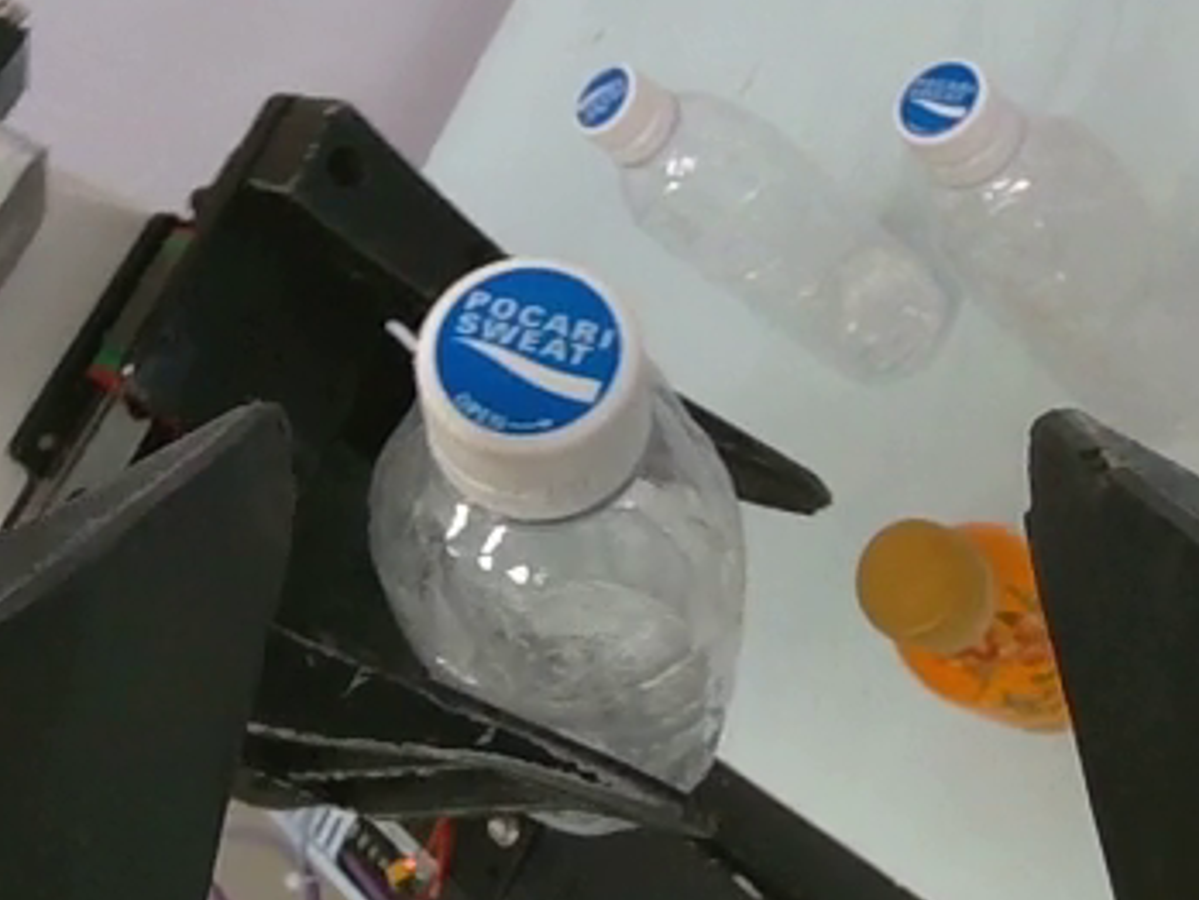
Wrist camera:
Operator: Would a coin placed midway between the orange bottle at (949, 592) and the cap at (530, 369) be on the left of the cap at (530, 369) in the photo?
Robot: no
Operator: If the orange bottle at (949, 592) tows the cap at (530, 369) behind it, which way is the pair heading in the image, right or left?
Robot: right
